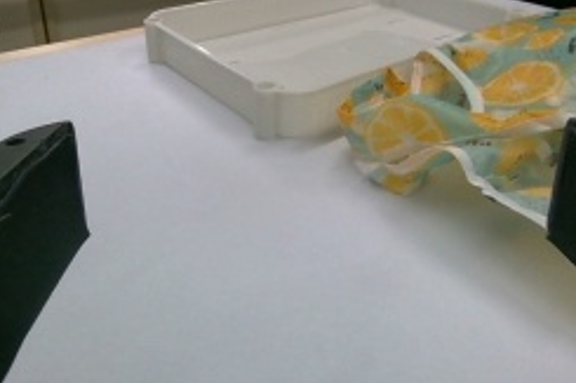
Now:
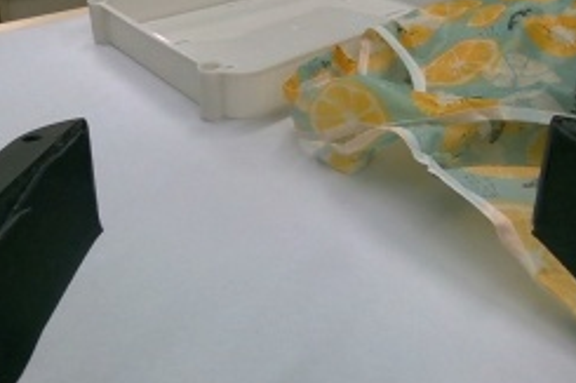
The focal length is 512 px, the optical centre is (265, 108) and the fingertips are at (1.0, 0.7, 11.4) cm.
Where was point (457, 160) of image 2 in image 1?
[514, 183]
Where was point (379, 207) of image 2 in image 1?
[435, 230]
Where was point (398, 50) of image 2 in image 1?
[454, 71]
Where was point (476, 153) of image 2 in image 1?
[534, 176]
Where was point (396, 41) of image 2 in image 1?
[451, 62]
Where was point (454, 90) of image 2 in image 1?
[514, 109]
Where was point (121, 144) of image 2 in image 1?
[175, 160]
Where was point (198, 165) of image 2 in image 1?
[252, 182]
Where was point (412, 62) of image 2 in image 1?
[469, 82]
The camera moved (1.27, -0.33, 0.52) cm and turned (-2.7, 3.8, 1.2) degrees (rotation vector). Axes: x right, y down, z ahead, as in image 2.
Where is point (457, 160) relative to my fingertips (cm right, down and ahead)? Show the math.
Match in image 1: (514, 183)
Lens distortion: small, but there's too little parallax to triangulate reliably
Depth ≈ 26.3 cm
Right of the camera = (x - centre x) × depth / focal length = (457 - 265) × 26.3 / 512 = 9.9 cm
Down from the camera = (y - centre y) × depth / focal length = (160 - 108) × 26.3 / 512 = 2.7 cm
Offset = (right, down, depth) - fingertips = (9.9, 2.7, 26.3) - (1.0, 0.7, 11.4) = (8.9, 2.0, 14.9) cm
Between the fingers? no
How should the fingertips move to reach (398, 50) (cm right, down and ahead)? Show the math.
Match in image 1: (454, 71)
Lens distortion: small
With the camera's turn undone = (454, 71) rotated by (2.7, -3.8, -1.2) degrees = (416, 44)
Disparity in x = 416 - 398 = 18 px
Pixels from centre = 416 - 265 = 151 px
Depth = (focal length × move right - pixels from centre × move ahead) / disparity = (512 × 1.27 - 151 × 0.52) / 18 = (650.24 - 78.52) / 18 = 571.72 / 18 = 31.8 cm
Right of the camera = (x - centre x) × depth / focal length = (398 - 265) × 31.8 / 512 = 8.3 cm
Down from the camera = (y - centre y) × depth / focal length = (50 - 108) × 31.8 / 512 = -3.6 cm
Offset = (right, down, depth) - fingertips = (8.3, -3.6, 31.8) - (1.0, 0.7, 11.4) = (7.3, -4.3, 20.4) cm
Between the fingers? no
